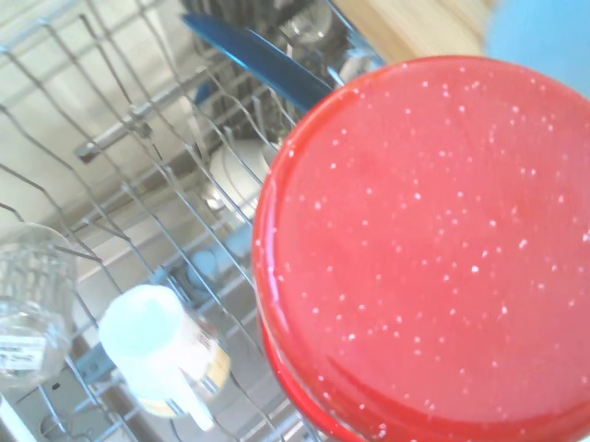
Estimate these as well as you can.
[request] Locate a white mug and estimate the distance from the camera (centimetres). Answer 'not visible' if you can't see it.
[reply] (152, 354), 37.5 centimeters
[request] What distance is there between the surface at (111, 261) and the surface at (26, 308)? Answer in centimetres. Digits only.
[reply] 42.7
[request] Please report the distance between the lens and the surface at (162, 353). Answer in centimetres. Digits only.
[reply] 37.7
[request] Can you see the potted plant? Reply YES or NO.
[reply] NO.
